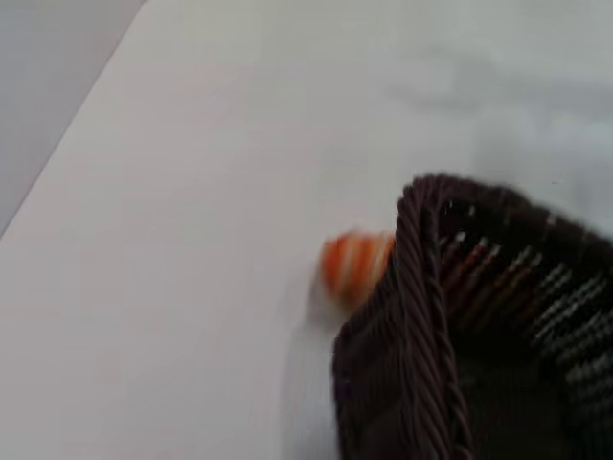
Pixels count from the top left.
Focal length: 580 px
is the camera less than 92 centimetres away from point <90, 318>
yes
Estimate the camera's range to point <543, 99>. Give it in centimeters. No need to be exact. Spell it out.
fifty-seven centimetres
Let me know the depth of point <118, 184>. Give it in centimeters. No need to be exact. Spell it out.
forty-seven centimetres
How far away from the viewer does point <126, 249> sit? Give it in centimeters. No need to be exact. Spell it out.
forty-three centimetres
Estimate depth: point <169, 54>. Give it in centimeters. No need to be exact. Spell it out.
fifty-six centimetres
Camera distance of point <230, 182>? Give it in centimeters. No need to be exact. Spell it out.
forty-eight centimetres
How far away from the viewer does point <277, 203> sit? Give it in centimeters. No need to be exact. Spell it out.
forty-seven centimetres
